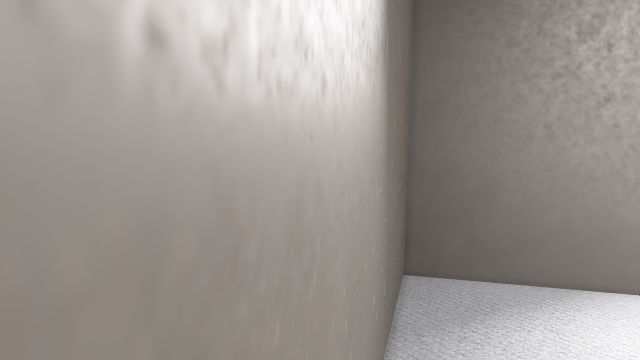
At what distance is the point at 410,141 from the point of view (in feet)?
10.573

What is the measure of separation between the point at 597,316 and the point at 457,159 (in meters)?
1.158

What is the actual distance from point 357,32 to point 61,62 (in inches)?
32.37

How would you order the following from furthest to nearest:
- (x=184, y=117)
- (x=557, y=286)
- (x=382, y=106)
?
(x=557, y=286)
(x=382, y=106)
(x=184, y=117)

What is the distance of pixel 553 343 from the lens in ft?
7.246

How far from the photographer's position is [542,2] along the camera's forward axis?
2.998 m

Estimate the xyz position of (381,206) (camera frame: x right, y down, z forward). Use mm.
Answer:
(198, 85, 1620)

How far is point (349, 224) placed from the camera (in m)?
0.993

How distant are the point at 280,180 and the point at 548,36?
2973 mm

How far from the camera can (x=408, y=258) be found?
3.275m

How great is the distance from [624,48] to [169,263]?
3.306m

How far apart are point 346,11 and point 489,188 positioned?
8.265 feet

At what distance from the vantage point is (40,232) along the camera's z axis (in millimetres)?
205

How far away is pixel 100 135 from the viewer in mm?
239

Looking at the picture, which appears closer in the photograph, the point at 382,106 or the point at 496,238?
the point at 382,106

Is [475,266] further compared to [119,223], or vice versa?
[475,266]

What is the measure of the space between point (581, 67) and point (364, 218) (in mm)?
2396

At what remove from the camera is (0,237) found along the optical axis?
0.611 ft

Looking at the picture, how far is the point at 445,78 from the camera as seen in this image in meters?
3.149

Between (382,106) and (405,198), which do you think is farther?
(405,198)

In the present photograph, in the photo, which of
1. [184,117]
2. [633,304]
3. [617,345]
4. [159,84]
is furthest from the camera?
[633,304]

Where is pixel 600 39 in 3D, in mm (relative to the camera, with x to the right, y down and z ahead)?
(1640, -822, 2943)

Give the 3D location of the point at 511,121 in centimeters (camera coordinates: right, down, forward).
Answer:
(117.2, -35.8, 308.1)
